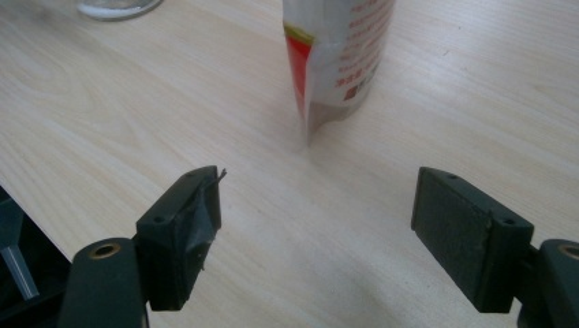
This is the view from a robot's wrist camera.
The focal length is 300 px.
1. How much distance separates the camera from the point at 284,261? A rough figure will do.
14 cm.
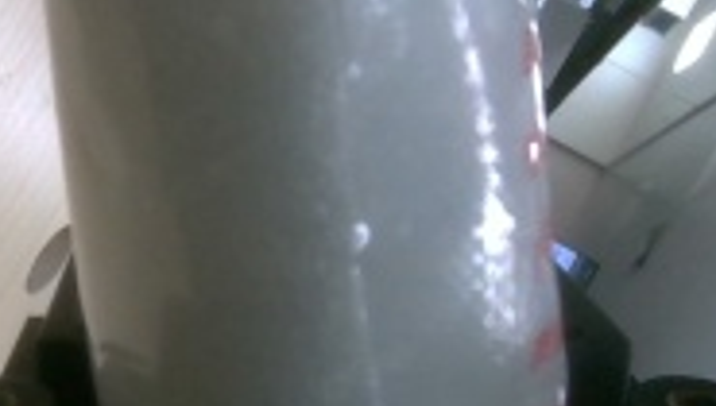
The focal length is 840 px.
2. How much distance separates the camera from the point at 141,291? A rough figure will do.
7 cm.
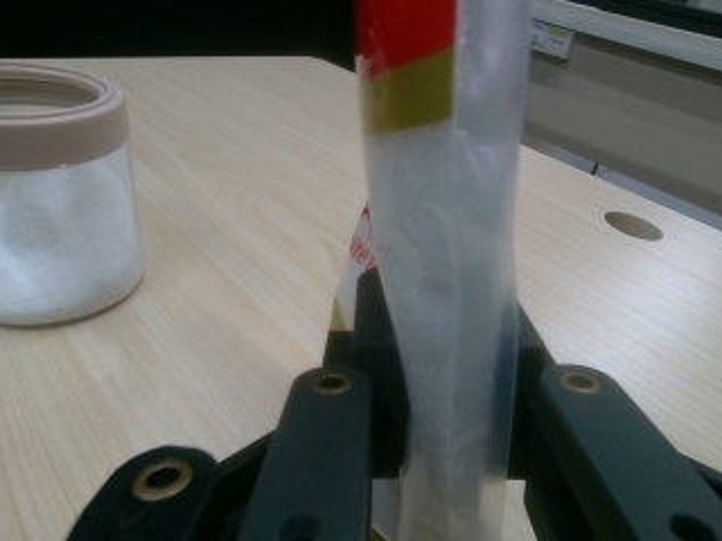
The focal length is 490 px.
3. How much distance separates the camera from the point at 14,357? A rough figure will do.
21 cm.
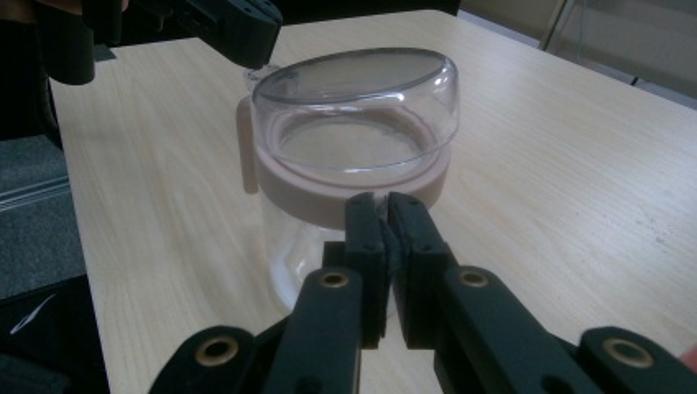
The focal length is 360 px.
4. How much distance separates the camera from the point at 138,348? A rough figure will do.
17 cm.
